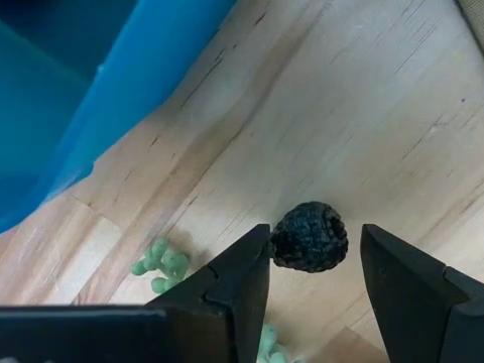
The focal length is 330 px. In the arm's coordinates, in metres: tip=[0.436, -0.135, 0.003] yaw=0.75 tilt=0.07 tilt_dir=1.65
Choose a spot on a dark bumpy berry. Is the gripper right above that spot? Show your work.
Dark bumpy berry: pixel (308, 235)
Spot straight below the gripper: (321, 241)
Gap right in the picture ~ -0.005 m
Gap up in the picture ~ 0.003 m
Picture right, in the arm's axes = (cos(yaw), sin(yaw)) = (cos(0.75), sin(0.75)) = (0.732, 0.682)
Picture up, in the arm's axes = (-sin(yaw), cos(yaw)) = (-0.682, 0.732)
Move = gap right * picture right + gap up * picture up = -0.005 * (0.732, 0.682) + 0.003 * (-0.682, 0.732) = (-0.006, -0.001) m
Goal = tip + move = (0.436, -0.135) + (-0.006, -0.001) = (0.430, -0.136) m
Distance to move = sqrt((-0.006)**2 + (-0.001)**2) = 0.006 m
Lined up (within 0.02 m)? 0.006 < 0.02, so yes
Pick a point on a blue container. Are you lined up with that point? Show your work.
Blue container: pixel (80, 62)
Spot straight below the gripper: (321, 241)
Gap right in the picture ~ -0.074 m
Gap up in the picture ~ 0.058 m
Picture right, in the arm's axes = (cos(yaw), sin(yaw)) = (cos(0.75), sin(0.75)) = (0.732, 0.682)
Picture up, in the arm's axes = (-sin(yaw), cos(yaw)) = (-0.682, 0.732)
Move = gap right * picture right + gap up * picture up = -0.074 * (0.732, 0.682) + 0.058 * (-0.682, 0.732) = (-0.094, -0.008) m
Goal = tip + move = (0.436, -0.135) + (-0.094, -0.008) = (0.342, -0.143) m
Distance to move = sqrt((-0.094)**2 + (-0.008)**2) = 0.094 m
Lined up (within 0.02 m)? 0.094 >= 0.02, so no
